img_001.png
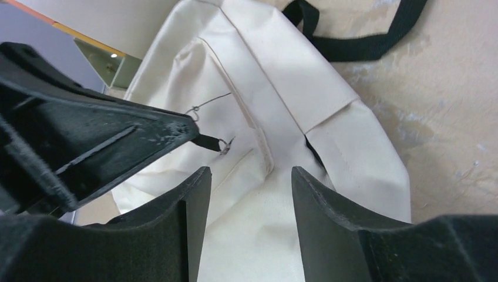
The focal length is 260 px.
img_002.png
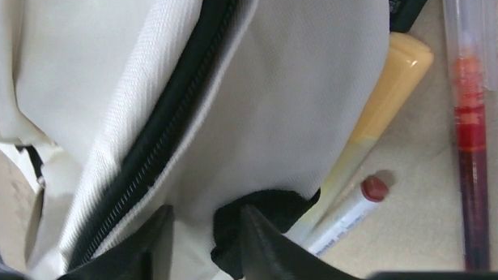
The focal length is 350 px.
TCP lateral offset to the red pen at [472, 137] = right by 10 centimetres
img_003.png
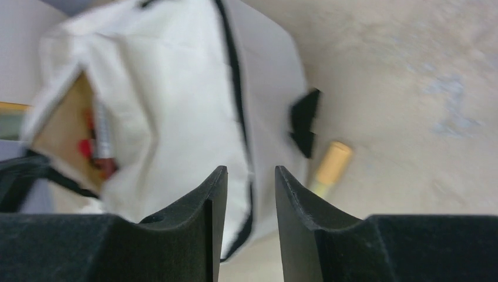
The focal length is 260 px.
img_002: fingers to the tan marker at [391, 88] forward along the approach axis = 3 centimetres
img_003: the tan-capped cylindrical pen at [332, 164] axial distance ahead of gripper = 7 centimetres
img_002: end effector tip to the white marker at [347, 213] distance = 8 centimetres
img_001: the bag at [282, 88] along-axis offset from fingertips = 10 centimetres
